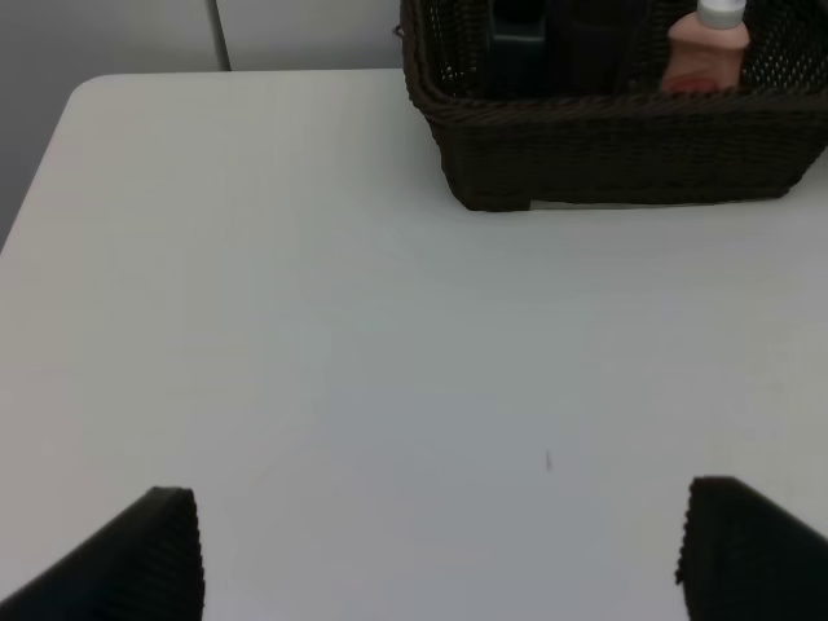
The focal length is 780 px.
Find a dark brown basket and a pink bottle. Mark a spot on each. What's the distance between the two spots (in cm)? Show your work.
Dark brown basket: at (639, 145), depth ~ 49.4 cm
Pink bottle: at (708, 39), depth ~ 49.7 cm
Offset across the image ~ 7.9 cm
Depth offset = 49.7 - 49.4 = 0.3 cm
Straight-line distance = sqrt(offset across the image**2 + depth offset**2) = sqrt(7.9**2 + 0.3**2) = 7.9 cm
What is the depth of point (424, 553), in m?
0.39
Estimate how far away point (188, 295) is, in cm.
50.6
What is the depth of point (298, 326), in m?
0.49
